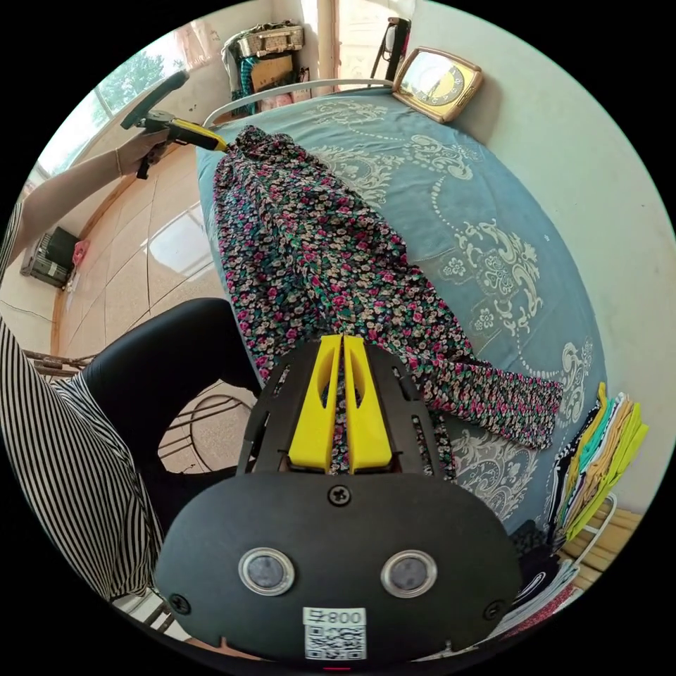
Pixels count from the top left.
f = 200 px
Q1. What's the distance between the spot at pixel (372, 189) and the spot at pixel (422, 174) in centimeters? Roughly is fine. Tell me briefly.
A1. About 16 cm.

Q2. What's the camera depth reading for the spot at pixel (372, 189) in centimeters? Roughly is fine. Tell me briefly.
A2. The camera is 33 cm from the spot at pixel (372, 189).

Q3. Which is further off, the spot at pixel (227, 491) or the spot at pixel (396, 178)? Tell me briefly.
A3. The spot at pixel (396, 178), it's more distant.

